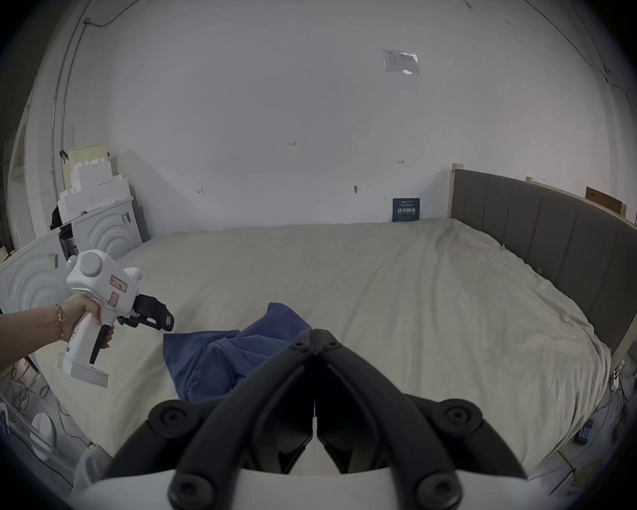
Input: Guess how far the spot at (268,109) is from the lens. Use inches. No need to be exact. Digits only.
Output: 37
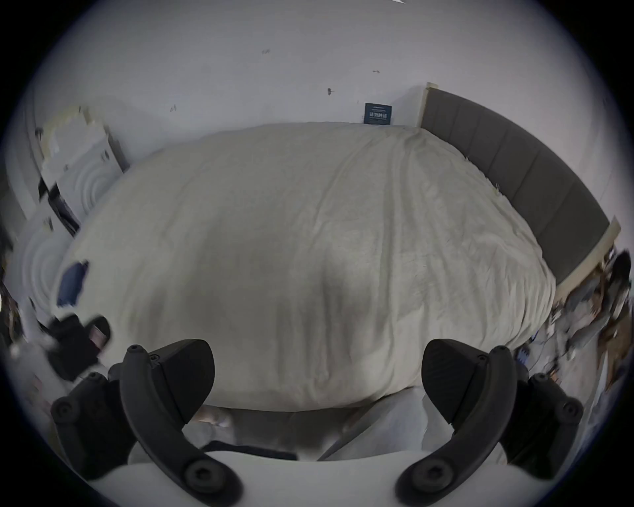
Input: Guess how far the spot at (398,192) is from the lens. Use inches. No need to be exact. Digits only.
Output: 17
